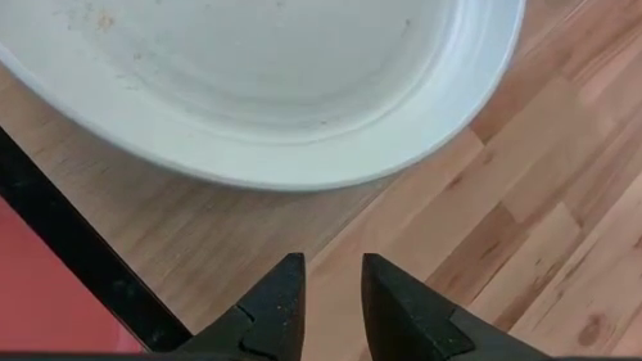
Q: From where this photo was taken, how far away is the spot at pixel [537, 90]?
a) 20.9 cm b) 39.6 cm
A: b)
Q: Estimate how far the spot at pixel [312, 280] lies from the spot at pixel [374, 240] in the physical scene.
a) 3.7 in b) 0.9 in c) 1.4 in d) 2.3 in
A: d)
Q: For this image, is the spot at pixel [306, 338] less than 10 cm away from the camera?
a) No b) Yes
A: a)
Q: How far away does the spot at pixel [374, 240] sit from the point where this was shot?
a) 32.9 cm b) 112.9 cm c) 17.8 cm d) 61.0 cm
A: a)
